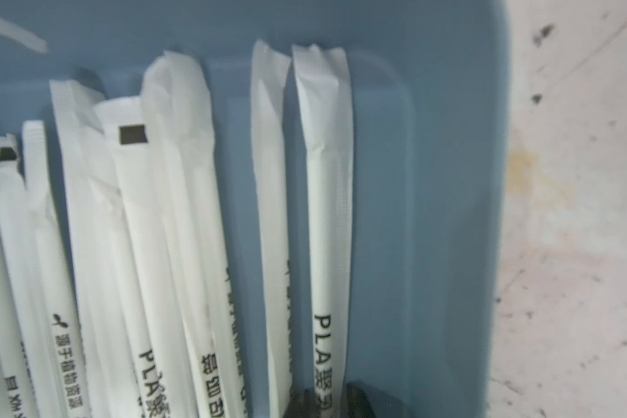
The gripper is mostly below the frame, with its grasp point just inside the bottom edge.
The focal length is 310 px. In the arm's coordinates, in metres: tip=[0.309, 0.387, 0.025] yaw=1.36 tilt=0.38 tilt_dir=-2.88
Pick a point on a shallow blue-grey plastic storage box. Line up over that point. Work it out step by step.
Shallow blue-grey plastic storage box: pixel (101, 2)
Going straight down, the gripper lands at: (325, 409)
Gap right in the image ≈ -0.046 m
Gap up in the image ≈ 0.102 m
Image right, in the arm's axes = (cos(yaw), sin(yaw)) = (cos(1.36), sin(1.36)) = (0.209, 0.978)
Image up, in the arm's axes = (-sin(yaw), cos(yaw)) = (-0.978, 0.209)
Move = gap right × image right + gap up × image up = -0.046 × (0.209, 0.978) + 0.102 × (-0.978, 0.209) = (-0.109, -0.024) m
Target = tip + move = (0.309, 0.387) + (-0.109, -0.024) = (0.200, 0.363) m
Length of the move = √((-0.109)² + (-0.024)²) = 0.112 m
Lined up already (within 0.02 m)? 0.112 ≥ 0.02, so no
